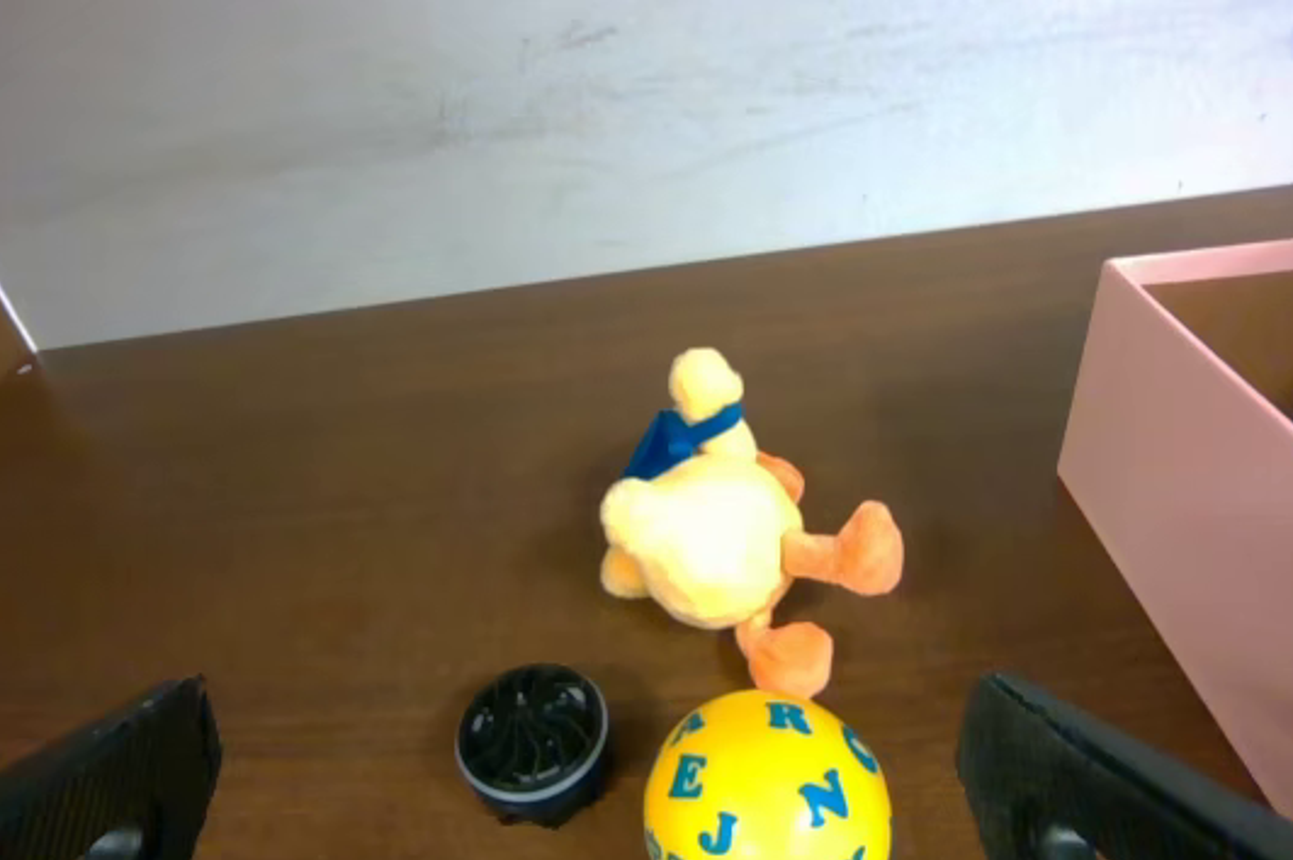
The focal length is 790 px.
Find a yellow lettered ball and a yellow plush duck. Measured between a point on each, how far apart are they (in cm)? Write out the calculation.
Yellow lettered ball: at (766, 790), depth ≈ 20.6 cm
Yellow plush duck: at (713, 547), depth ≈ 28.5 cm
Difference in the image plane ≈ 5.3 cm
Depth difference = 28.5 − 20.6 = 7.9 cm
Distance = √(difference in the image plane² + depth difference²) = √(5.3² + 7.9²) = 9.5 cm
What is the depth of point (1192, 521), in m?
0.26
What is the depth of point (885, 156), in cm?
56.2
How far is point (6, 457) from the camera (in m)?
0.53
